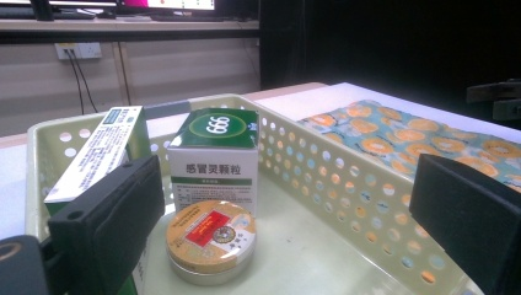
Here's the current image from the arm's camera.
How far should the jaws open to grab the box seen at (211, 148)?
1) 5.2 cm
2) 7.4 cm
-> 2)
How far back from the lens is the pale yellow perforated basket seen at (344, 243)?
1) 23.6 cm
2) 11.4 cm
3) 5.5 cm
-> 1)
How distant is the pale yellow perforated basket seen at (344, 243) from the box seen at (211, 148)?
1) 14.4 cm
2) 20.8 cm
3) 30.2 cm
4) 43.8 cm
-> 1)
